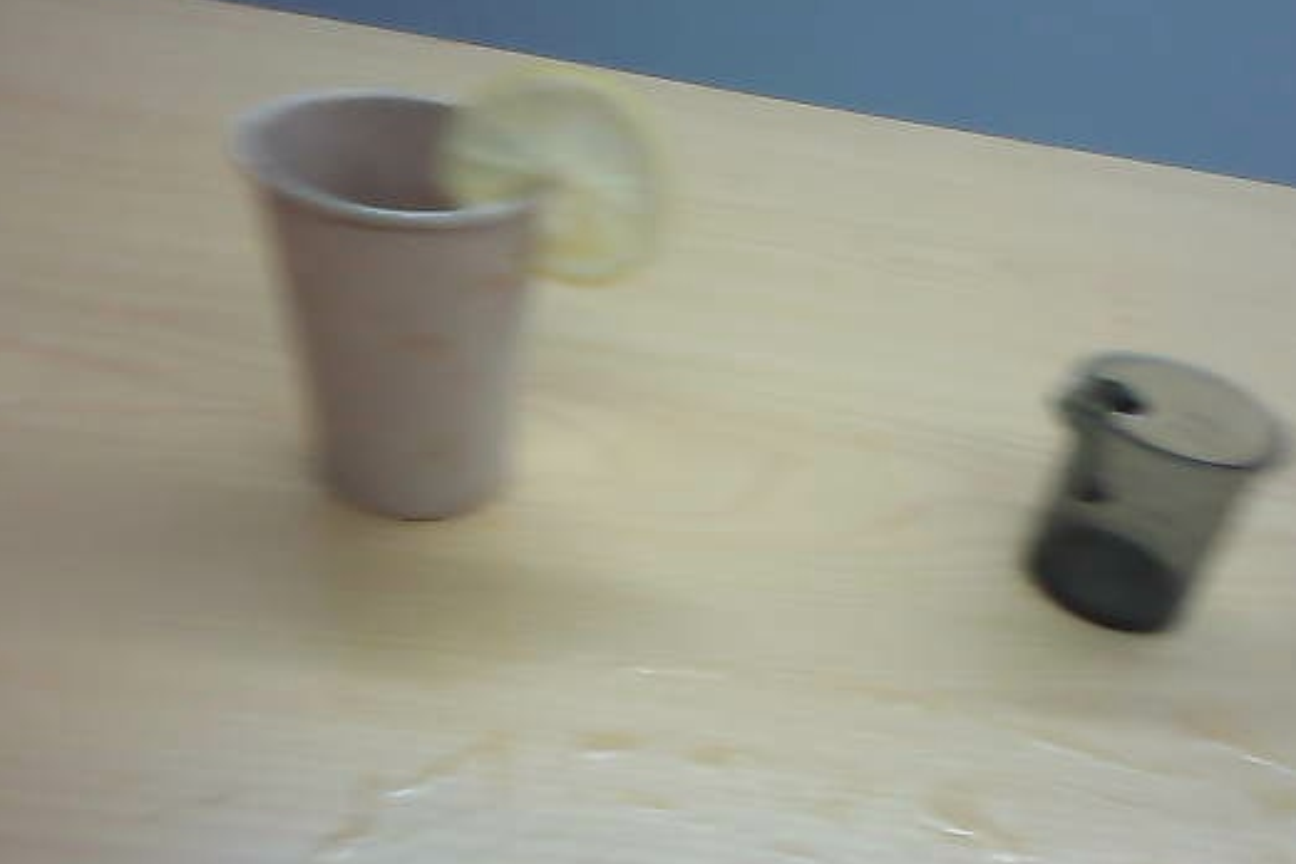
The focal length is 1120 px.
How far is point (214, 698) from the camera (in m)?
0.25
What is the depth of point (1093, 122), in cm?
68.2
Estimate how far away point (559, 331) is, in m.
0.41
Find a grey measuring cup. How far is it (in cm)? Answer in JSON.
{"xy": [1123, 500], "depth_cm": 30.4}
